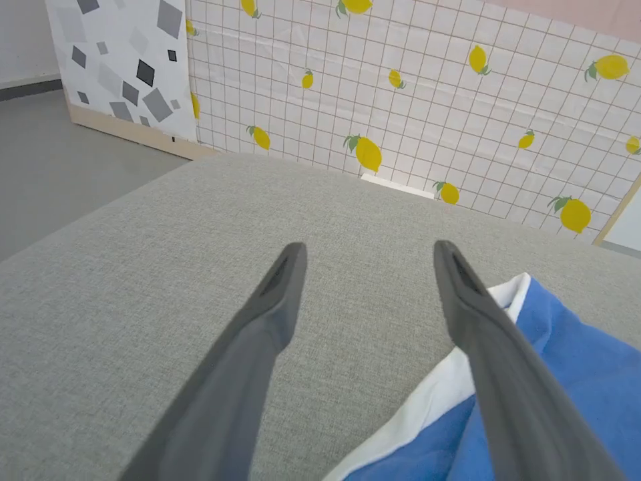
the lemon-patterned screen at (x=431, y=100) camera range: 767 mm
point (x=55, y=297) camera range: 236 mm
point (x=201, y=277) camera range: 256 mm
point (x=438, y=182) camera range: 874 mm
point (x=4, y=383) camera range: 186 mm
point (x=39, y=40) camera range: 1384 mm
